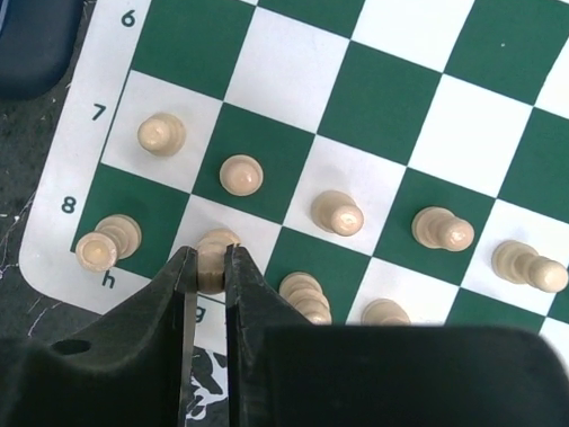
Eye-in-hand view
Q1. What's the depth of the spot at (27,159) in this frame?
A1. The distance from the camera to the spot at (27,159) is 7.0 in.

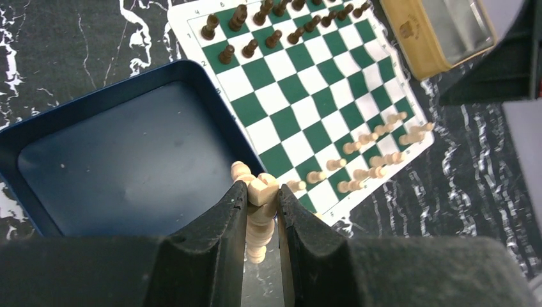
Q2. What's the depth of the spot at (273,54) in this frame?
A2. The distance from the camera to the spot at (273,54) is 14.7 in.

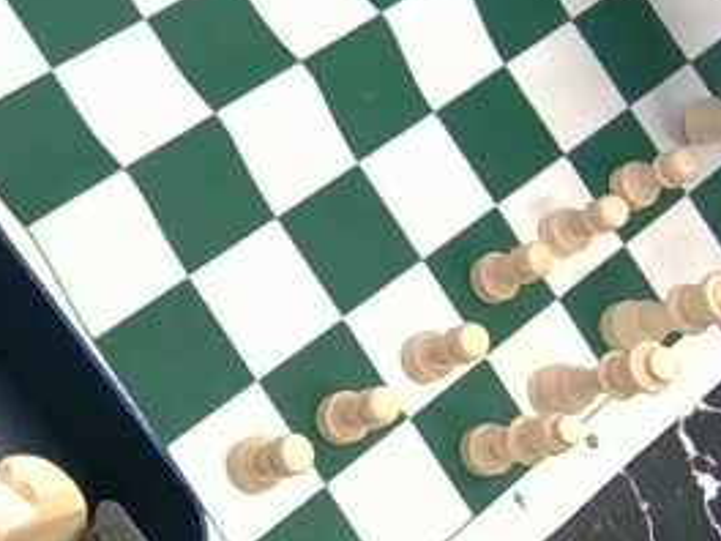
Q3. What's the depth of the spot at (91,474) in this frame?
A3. The distance from the camera to the spot at (91,474) is 12.1 in.

